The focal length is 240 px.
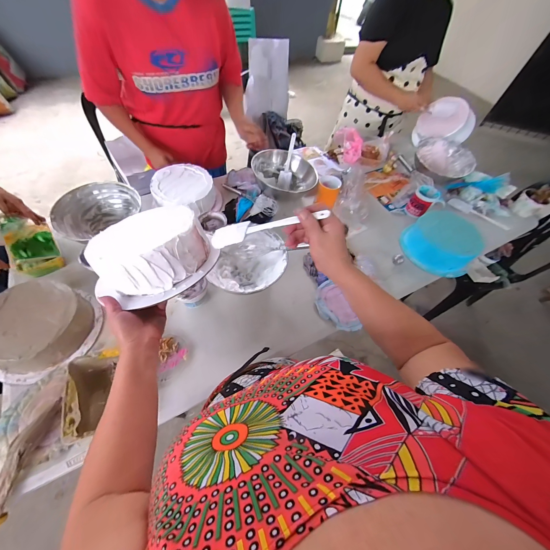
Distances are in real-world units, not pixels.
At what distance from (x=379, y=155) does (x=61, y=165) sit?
222.7 cm

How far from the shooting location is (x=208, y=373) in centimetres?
56.0

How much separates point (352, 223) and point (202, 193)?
55.0cm

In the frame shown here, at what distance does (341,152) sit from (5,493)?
1.390 m

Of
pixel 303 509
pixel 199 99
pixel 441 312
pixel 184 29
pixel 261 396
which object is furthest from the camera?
pixel 441 312

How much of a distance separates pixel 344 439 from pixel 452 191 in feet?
3.811

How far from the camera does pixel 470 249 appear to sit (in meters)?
0.717

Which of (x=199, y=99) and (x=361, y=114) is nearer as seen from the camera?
(x=199, y=99)

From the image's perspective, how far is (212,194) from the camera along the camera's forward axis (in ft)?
2.707

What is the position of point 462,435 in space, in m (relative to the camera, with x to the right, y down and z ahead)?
(0.149, 0.127, 0.189)

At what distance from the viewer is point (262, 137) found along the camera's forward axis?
2.892ft

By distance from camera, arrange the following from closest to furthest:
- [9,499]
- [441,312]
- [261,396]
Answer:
[261,396]
[9,499]
[441,312]

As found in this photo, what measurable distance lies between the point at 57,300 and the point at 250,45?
5.161 ft

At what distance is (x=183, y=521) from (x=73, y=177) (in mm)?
2312

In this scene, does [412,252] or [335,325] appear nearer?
[335,325]

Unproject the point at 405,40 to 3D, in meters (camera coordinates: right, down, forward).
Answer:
(0.539, -0.971, 0.988)

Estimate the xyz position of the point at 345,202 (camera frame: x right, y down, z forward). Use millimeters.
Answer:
(259, -267, 877)

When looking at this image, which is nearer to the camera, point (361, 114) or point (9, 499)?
point (9, 499)

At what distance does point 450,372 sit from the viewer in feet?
0.886

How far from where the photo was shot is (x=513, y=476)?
15.8cm

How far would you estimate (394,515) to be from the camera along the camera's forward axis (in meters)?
0.154

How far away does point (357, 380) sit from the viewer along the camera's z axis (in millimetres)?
264

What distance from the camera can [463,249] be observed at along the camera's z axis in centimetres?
72.4
